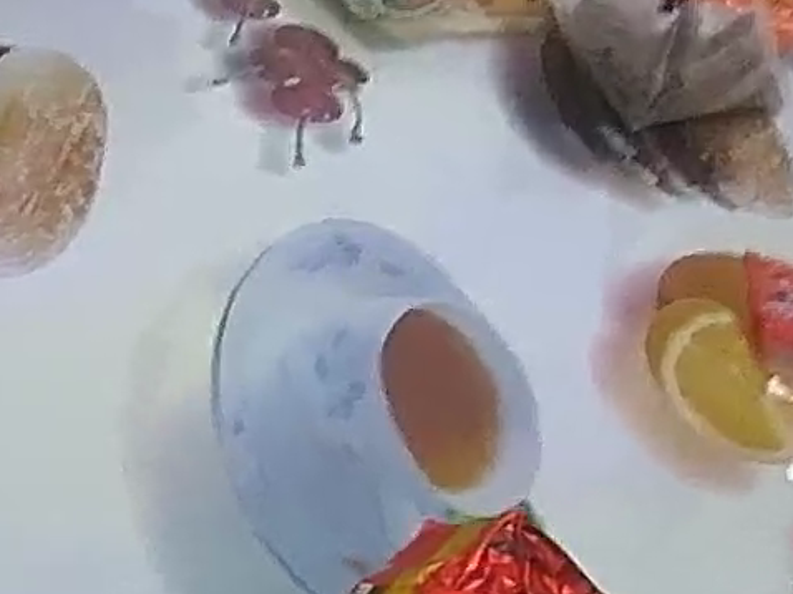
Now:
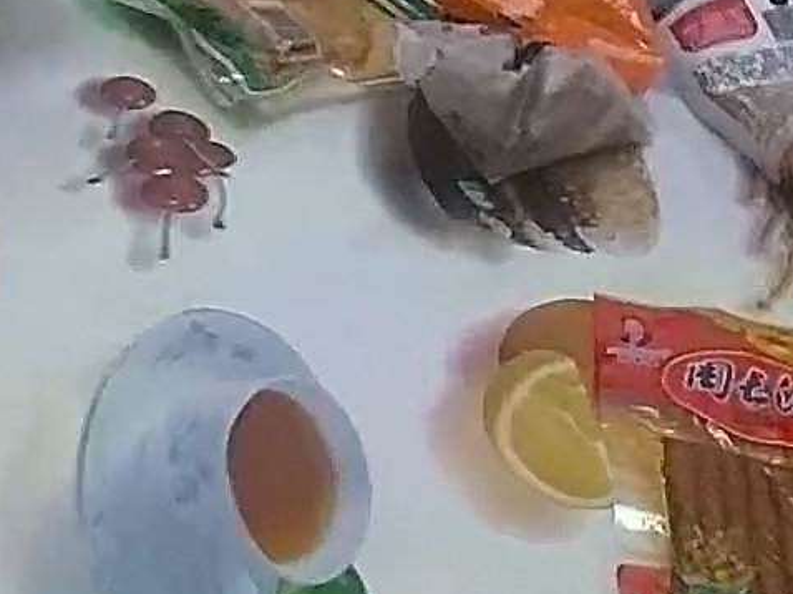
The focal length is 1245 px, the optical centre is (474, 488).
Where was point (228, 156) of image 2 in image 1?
[360, 74]
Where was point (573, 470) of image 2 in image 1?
[744, 421]
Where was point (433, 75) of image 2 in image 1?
[585, 7]
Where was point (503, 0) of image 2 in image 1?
out of view
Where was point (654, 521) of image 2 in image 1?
out of view
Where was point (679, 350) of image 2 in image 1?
out of view
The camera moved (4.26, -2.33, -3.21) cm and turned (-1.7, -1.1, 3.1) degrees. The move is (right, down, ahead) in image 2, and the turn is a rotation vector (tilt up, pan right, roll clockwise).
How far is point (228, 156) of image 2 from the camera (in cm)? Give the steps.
In image 1: (360, 74)
Lens distortion: too large to triangulate
Depth ≈ 36.2 cm
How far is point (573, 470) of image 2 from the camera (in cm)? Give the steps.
In image 1: (744, 421)
Lens distortion: small
With the camera's turn undone = (744, 421) rotated by (1.7, 1.1, -3.1) degrees = (765, 368)
Disparity in x = 765 − 573 = 192 px
Pixels from centre = 765 − 474 = 291 px
Depth = (focal length × move right − pixels from centre × move ahead) / disparity = (1245 × 4.26 − 291 × (-3.21)) / 192 = (5303.7 − (-934.11)) / 192 = 6237.81 / 192 = 32.5 cm
